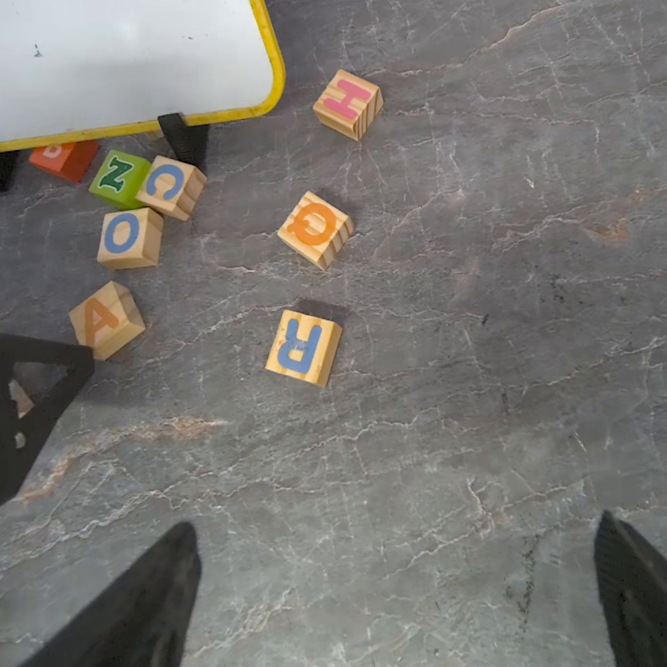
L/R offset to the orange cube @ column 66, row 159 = Left by 0.214 meters
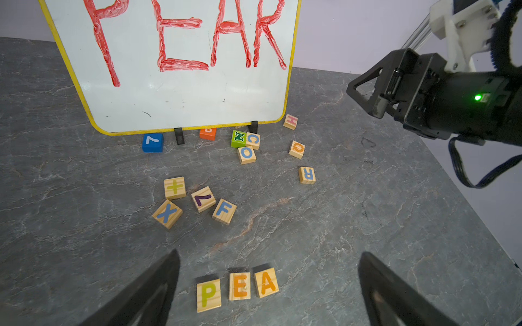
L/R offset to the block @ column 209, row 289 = Left by 0.071 meters
